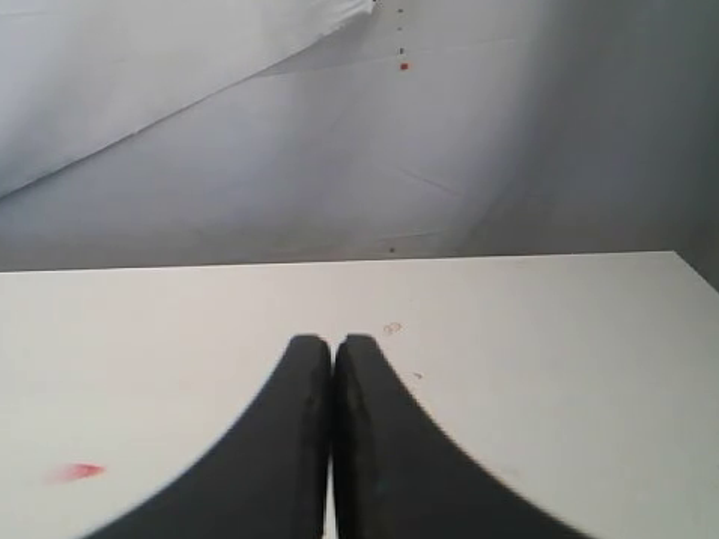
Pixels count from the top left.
<question>Tell me which of point (662, 60) and point (119, 443) is more distant from the lens. Use a full sentence.</question>
<answer>Comparing point (662, 60) with point (119, 443), the object at greater depth is point (662, 60).</answer>
<question>In this picture, how far from the camera is point (14, 107)? (in meters) Tell me briefly.</question>
<answer>The distance from the camera to point (14, 107) is 0.863 meters.</answer>
<question>Tell me how much more distant point (522, 194) is than point (624, 312). (in meters) Use a full sentence.</question>
<answer>The distance from the camera to point (522, 194) exceeds that to point (624, 312) by 0.336 meters.</answer>
<question>What's the distance from my viewpoint to point (531, 86)? (in meters) Use a full sentence.</question>
<answer>Relative to the camera, point (531, 86) sits at a depth of 0.891 meters.</answer>
<question>How far back from the lens is point (480, 252)? (in meters) Tell me briefly.</question>
<answer>The photo places point (480, 252) at a depth of 0.979 meters.</answer>
<question>How far is point (624, 312) from point (119, 443)? (in meters) Tell me briefly.</question>
<answer>The Euclidean distance from point (624, 312) to point (119, 443) measures 0.397 meters.</answer>
